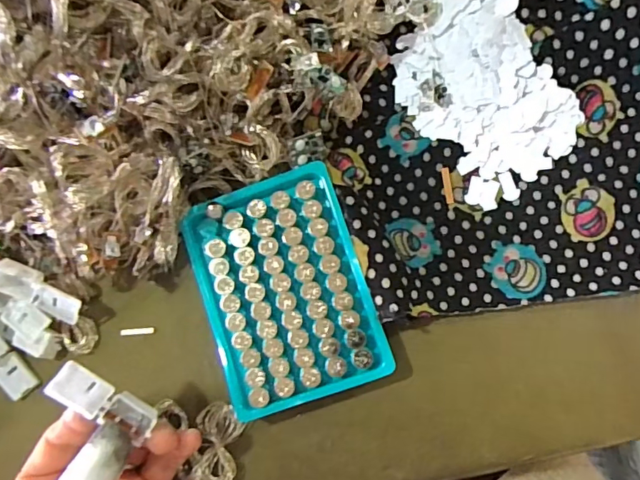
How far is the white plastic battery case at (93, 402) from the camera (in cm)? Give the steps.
Edge pixels: (54, 376), (151, 431)
Real size ≈ 5.9 cm
Apparent size = √((151 - 54)² + (431 - 376)²) = 112 px
Focal length ≈ 490 px
Depth = focal length · real size / apparent size = 490 · 5.9 / 112 = 25.8 cm
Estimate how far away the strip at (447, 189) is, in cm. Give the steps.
Edge pixels: (444, 167), (450, 206)
Real size ≈ 2.3 cm
Apparent size = √((450 - 444)² + (206 - 167)²) = 39 px
Depth = focal length · real size / apparent size = 490 · 2.3 / 39 = 28.9 cm
